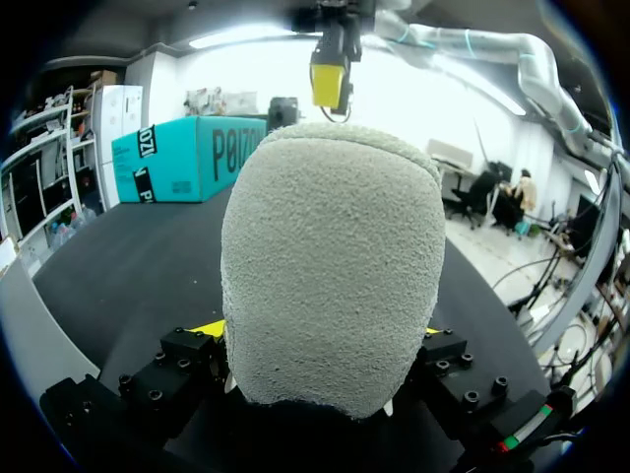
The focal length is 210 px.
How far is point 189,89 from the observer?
2.219 metres

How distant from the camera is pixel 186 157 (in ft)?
0.940

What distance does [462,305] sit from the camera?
16.0 cm

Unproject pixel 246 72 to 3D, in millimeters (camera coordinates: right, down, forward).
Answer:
(-1026, -2512, 2174)

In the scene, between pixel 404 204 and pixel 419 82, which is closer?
pixel 404 204

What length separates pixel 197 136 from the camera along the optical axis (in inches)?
10.73

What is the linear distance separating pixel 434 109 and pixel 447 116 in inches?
10.92

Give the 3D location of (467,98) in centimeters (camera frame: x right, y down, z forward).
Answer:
(261.9, -250.9, 220.7)

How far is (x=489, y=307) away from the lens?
155mm

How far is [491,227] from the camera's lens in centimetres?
267.9

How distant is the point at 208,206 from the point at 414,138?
332.7cm

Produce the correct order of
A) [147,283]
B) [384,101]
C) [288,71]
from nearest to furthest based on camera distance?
[147,283] < [288,71] < [384,101]

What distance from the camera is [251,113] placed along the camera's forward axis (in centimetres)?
229.6

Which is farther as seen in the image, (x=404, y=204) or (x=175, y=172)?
(x=175, y=172)

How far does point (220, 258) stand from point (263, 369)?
168mm

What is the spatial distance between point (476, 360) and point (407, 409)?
0.322 ft

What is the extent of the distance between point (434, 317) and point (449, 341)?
0.325ft

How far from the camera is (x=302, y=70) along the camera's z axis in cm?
219.5

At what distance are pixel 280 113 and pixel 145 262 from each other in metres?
2.644

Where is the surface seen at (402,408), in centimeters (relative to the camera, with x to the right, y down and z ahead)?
(3.8, 7.3, 6.4)

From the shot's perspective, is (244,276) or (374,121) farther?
(374,121)

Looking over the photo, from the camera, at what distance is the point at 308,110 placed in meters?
2.500

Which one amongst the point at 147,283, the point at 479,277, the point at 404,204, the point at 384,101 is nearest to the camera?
the point at 404,204
